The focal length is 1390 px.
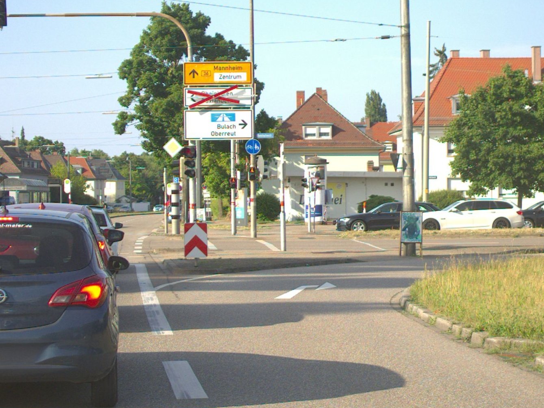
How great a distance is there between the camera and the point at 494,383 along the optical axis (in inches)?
483

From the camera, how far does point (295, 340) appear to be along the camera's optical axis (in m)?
15.8

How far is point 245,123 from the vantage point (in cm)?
3956

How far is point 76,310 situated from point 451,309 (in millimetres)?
9452

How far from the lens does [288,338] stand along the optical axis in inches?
634

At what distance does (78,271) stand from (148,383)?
2.30m

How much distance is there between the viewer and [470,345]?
1559cm

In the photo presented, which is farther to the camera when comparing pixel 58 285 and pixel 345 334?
pixel 345 334

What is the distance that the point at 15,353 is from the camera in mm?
9704

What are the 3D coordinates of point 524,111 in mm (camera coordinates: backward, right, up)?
(-79118, 14389, 5216)

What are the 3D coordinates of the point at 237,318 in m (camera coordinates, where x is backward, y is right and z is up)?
(-18.75, -0.47, -1.53)

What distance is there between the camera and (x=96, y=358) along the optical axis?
9837mm

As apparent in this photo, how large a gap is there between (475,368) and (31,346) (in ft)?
17.0

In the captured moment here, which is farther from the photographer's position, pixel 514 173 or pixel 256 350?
pixel 514 173

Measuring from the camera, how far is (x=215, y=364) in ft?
43.9

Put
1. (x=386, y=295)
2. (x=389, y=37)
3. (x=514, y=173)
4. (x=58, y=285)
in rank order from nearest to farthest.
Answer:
(x=58, y=285) < (x=386, y=295) < (x=389, y=37) < (x=514, y=173)

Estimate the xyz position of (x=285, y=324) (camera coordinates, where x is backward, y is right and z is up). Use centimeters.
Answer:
(-1779, 17, -153)

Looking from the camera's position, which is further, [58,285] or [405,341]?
[405,341]

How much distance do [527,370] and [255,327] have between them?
486 centimetres

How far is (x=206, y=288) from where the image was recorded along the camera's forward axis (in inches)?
994

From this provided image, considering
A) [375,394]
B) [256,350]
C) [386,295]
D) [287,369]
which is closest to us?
[375,394]

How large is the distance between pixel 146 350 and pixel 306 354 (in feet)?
5.50

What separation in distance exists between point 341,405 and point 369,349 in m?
4.17
